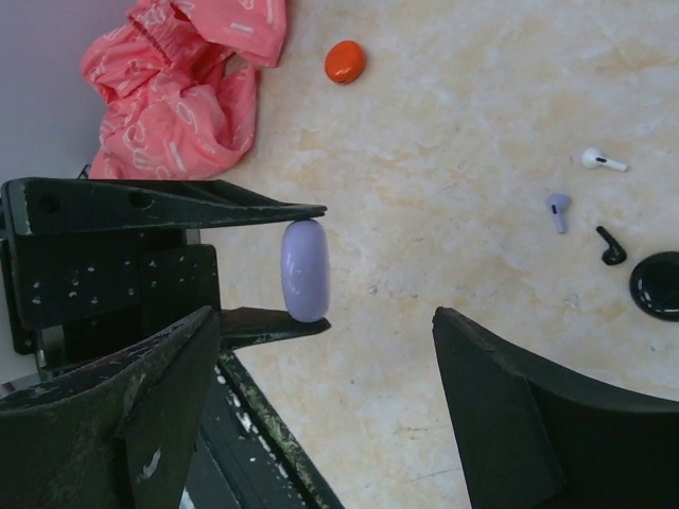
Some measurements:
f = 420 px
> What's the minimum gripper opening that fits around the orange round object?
4.8 centimetres
